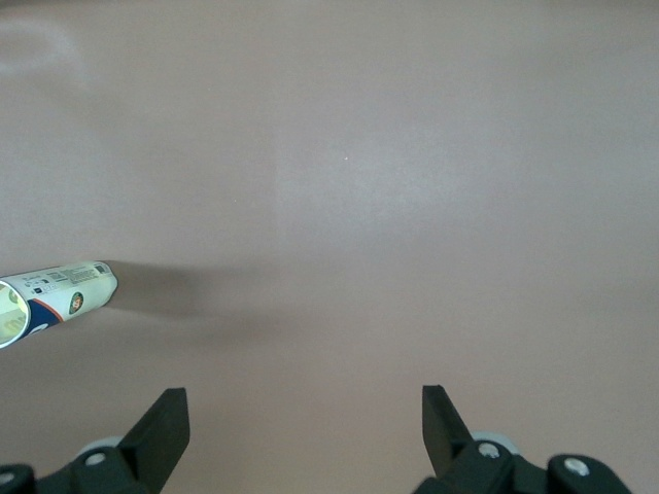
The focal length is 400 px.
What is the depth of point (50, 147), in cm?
59.2
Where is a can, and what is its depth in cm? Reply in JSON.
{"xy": [42, 298], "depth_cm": 43.8}
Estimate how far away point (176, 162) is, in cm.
60.4
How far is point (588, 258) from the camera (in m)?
0.651
